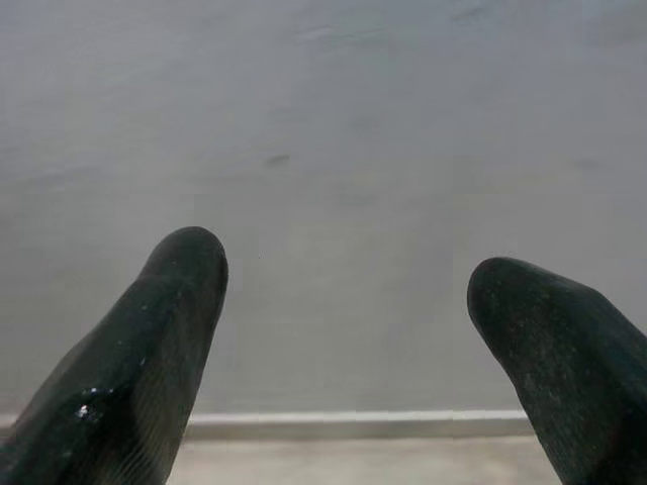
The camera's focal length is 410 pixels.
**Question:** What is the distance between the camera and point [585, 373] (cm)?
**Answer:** Around 6.4 cm

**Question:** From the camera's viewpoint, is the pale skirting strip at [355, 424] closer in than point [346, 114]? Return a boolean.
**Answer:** False

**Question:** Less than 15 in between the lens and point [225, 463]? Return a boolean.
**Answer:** False

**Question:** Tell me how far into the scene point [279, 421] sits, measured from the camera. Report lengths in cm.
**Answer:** Around 77.5 cm

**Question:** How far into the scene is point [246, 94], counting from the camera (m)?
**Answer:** Around 0.412 m

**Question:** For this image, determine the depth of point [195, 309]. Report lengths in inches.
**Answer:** Around 3.0 in

